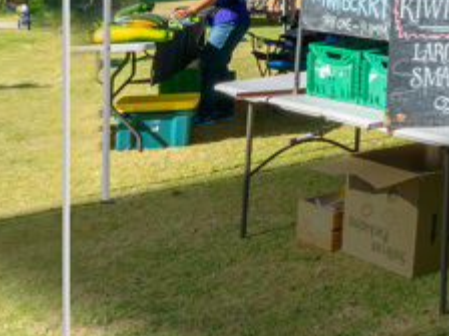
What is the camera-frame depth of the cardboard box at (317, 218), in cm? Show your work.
Edges: (329, 192), (329, 252)
True span across the view ~ 32.1 cm
Span in pixels = 252 - 192 = 60 px
Focal length ~ 1060 px
Depth = focal length * true span / span in pixels = 1060 * 32.1 / 60 = 567.1 cm
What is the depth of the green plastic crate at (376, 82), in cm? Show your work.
Edges: (376, 48), (374, 108)
True span across the view ~ 29.9 cm
Span in pixels = sqrt((376 - 374)**2 + (108 - 48)**2) = 60 px
Depth = focal length * true span / span in pixels = 1060 * 29.9 / 60 = 528.2 cm
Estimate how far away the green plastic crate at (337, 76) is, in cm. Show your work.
Edges: (334, 44), (334, 99)
True span across the view ~ 28.4 cm
Span in pixels = 99 - 44 = 55 px
Depth = focal length * true span / span in pixels = 1060 * 28.4 / 55 = 547.3 cm
